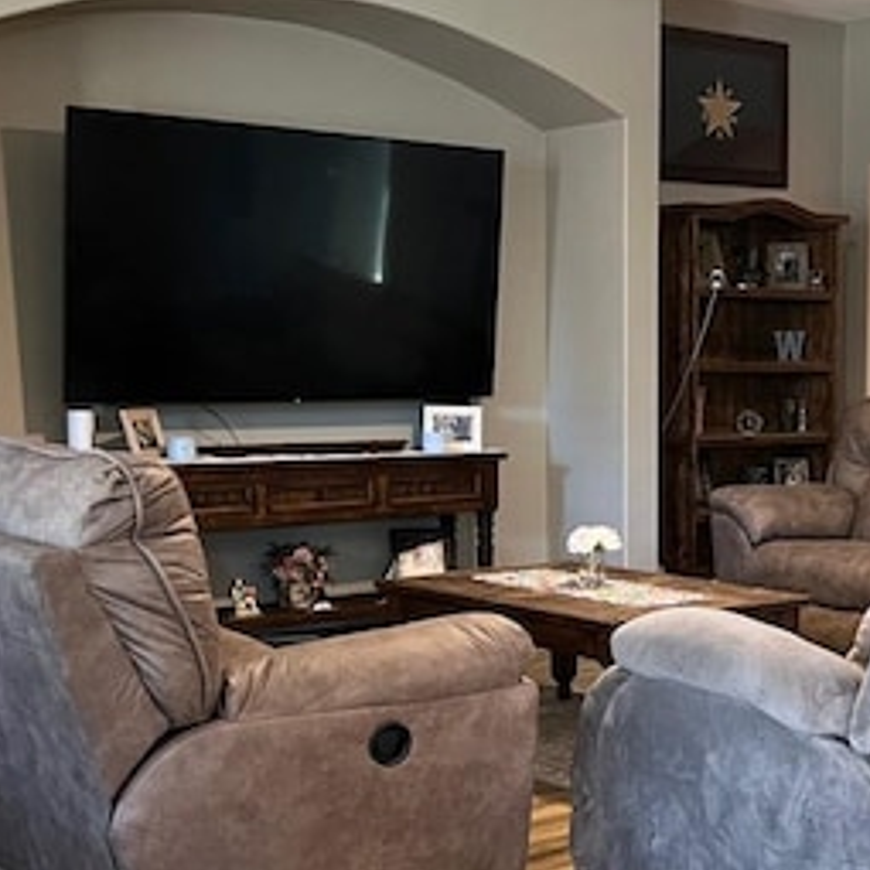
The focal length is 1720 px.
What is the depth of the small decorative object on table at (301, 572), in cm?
660.9
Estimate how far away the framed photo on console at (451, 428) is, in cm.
712.5
